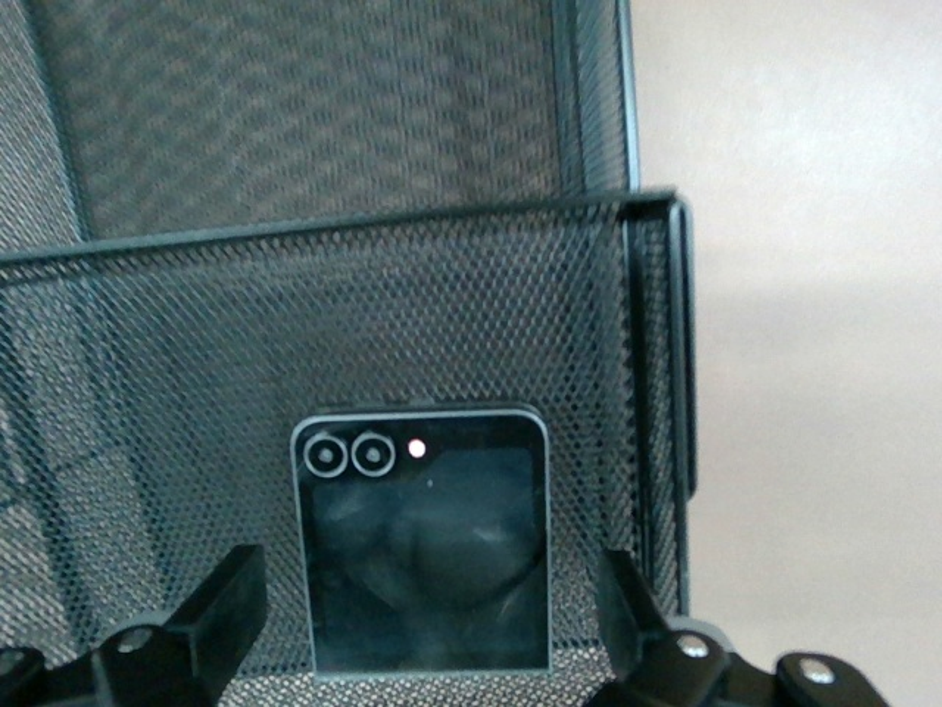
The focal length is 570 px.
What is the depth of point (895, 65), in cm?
27.0
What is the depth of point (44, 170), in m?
0.260
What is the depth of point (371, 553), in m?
0.163
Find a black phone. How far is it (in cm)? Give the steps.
Pixel: (423, 504)
Edges: (302, 545), (548, 538)
Size in pixels = √((548 − 302)² + (545 − 538)²) = 246 px
Actual size ≈ 7.1 cm
Distance from the camera = focal length × actual size ÷ size in pixels = 570 × 7.1 ÷ 246 = 16.5 cm
